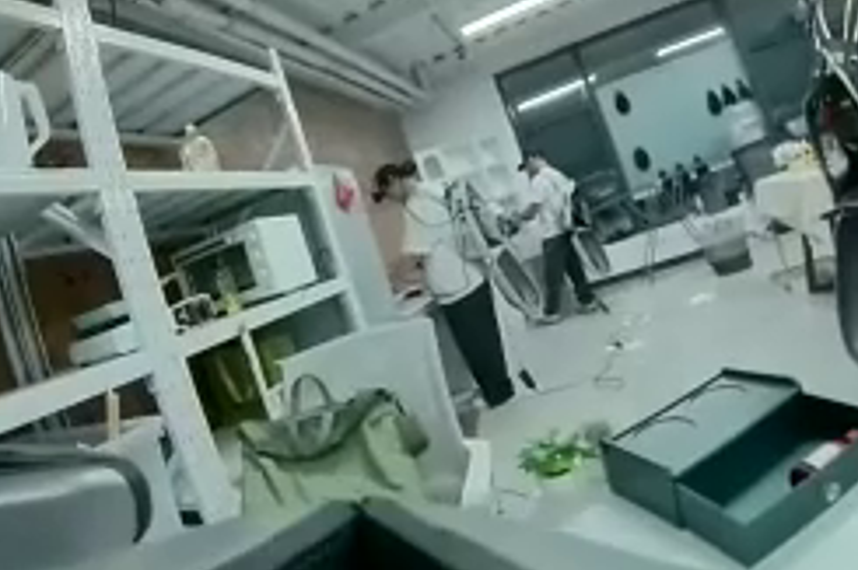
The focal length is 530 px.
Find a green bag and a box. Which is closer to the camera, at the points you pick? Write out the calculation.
Green bag: pixel (351, 449), depth ≈ 123.4 cm
Box: pixel (712, 463), depth ≈ 51.3 cm
Compare the depths: 51.3 < 123.4
Closer: box
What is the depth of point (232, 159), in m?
2.802
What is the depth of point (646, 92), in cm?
479.8
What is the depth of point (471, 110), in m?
5.255
